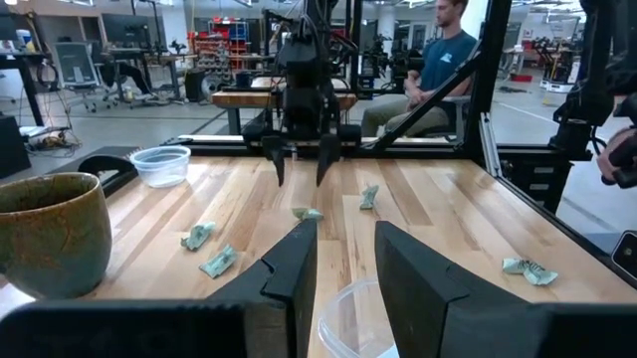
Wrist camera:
sideways offset the green-brown mug vs gripper
(Unit: cm) Just the number. Count right as positive.
-25.2

Does the robot need to move its hand up or down, as its camera sees things, to point at the green-brown mug?
down

How far past the fingertips, in the pointing direction, is the green-brown mug? (Unit: cm) Just the number.
15.7

